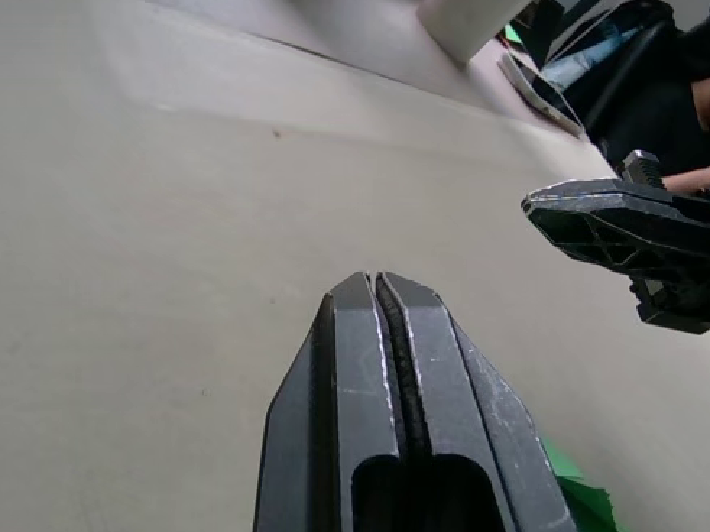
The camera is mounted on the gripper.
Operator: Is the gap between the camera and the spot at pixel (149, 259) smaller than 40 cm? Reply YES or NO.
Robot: YES.
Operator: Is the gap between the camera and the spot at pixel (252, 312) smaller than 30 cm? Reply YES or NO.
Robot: YES.
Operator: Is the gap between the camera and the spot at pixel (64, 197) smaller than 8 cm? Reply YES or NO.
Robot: NO.
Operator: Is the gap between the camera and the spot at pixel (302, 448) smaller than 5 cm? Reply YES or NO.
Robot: NO.
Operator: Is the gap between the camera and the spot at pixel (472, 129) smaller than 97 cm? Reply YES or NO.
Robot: YES.
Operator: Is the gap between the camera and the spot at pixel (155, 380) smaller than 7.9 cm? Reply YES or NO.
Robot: NO.
